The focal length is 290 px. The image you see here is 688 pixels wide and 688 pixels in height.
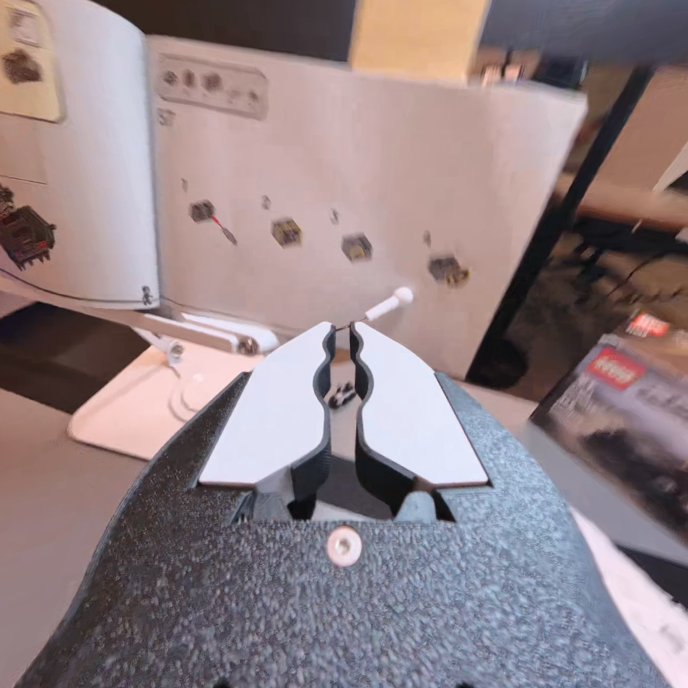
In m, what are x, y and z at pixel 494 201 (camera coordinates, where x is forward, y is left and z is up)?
(0.121, -0.063, 0.060)

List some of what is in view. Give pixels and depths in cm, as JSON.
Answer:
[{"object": "blurred box", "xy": [610, 402], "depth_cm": 25.3}, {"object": "instruction booklet", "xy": [335, 167], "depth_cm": 12.8}]

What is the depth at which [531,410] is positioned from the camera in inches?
13.94

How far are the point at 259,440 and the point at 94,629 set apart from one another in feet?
0.126

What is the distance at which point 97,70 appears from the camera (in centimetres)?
12.1

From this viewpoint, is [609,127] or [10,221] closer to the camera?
[10,221]

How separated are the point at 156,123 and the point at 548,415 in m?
0.401

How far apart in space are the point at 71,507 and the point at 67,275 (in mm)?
201

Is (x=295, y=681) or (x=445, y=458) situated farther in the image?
(x=445, y=458)

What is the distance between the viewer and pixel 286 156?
0.428ft

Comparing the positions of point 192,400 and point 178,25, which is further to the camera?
point 192,400

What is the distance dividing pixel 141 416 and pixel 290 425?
0.966 ft

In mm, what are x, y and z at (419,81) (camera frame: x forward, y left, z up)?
(113, -30, 103)

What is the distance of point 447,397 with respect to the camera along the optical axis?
8.6 cm

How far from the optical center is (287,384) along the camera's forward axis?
0.090 meters

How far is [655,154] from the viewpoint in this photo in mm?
3212

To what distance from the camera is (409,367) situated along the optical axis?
0.098m

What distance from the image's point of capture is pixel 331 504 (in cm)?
25.2
